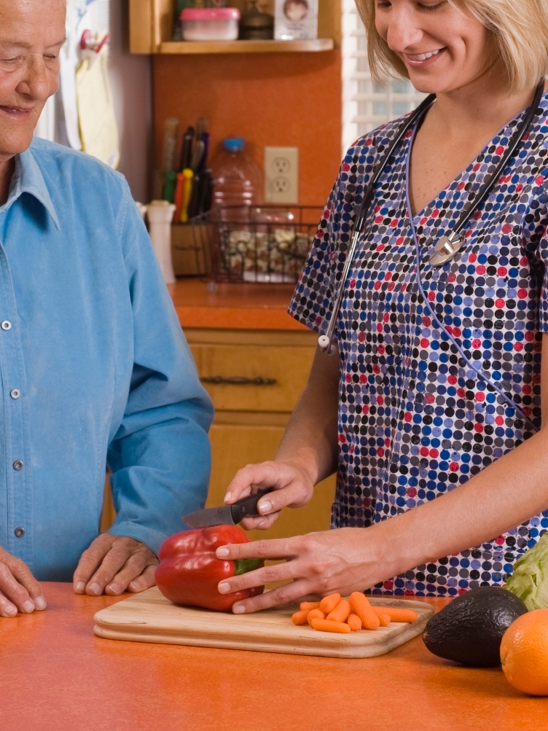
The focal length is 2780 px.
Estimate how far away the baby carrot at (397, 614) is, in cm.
216.5
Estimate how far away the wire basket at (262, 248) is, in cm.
413.0
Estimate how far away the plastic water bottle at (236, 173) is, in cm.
450.9
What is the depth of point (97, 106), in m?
3.988
